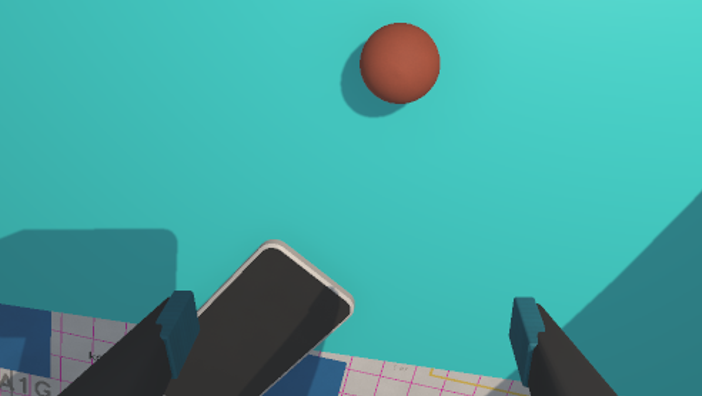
closest to cam between the ball at pixel (400,63) and the phone at pixel (257,332)? Reply in plain English.
=> Checking the ball at pixel (400,63) against the phone at pixel (257,332), the one with less depth is the ball.
Estimate the extra distance from the camera to pixel (196,363) compared with pixel (647,114). Reply in plain English.
=> Measured from the camera, pixel (196,363) sits behind pixel (647,114) by 9.7 cm.
what is distance between the ball at pixel (400,63) and pixel (647,114)
Reply in plain English.
=> The straight-line distance between the ball at pixel (400,63) and pixel (647,114) is 14.4 cm.
What depth would a depth sensor at the camera report for pixel (525,220)? Reply in plain English.
=> From the viewpoint of this photo, pixel (525,220) is 29.7 cm away.
Tell me how far into the scene pixel (89,19) sits, measured from the camera. Reply in plain English.
=> In this image, the depth of pixel (89,19) is roughly 27.0 cm.
I want to know how far pixel (687,277) is from the camera. Reply in plain English.
=> Pixel (687,277) is at a depth of 30.3 cm.
